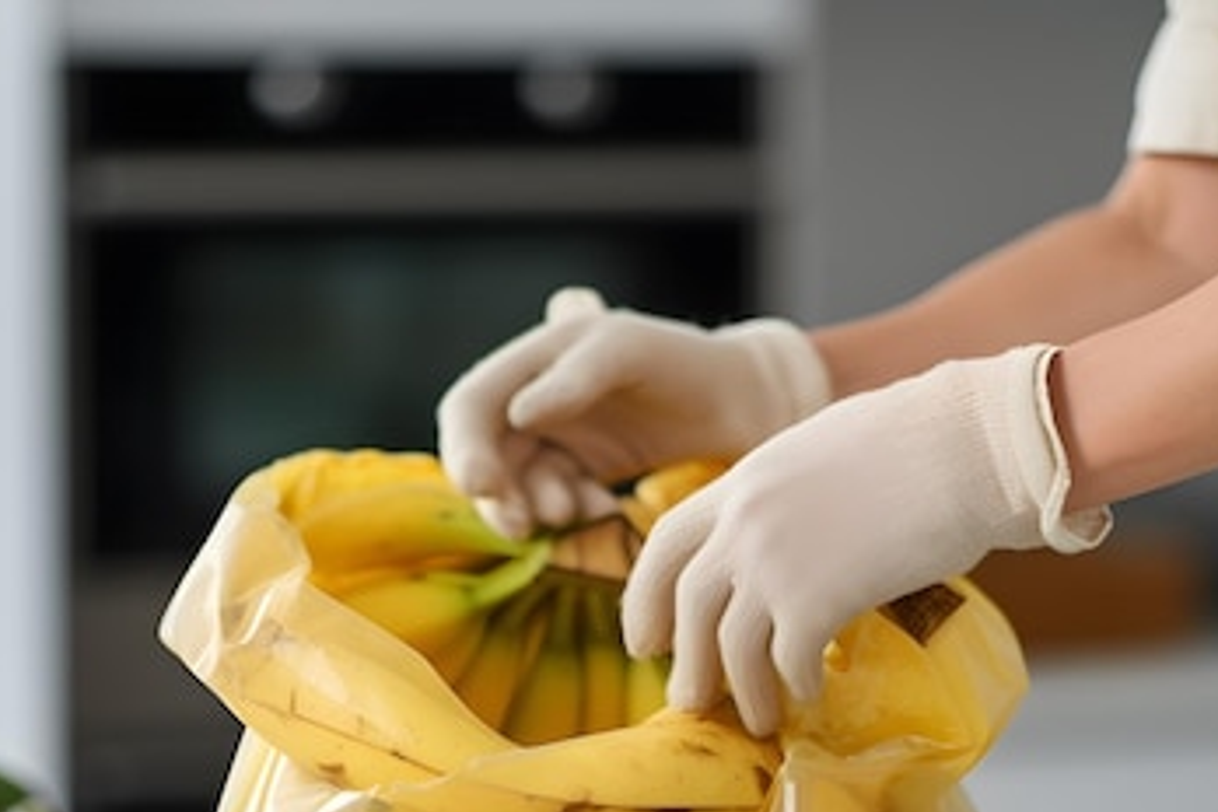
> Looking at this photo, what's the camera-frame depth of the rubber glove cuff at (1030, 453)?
1.76m, roughly.
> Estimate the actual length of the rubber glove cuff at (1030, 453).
I'd say 0.07m.
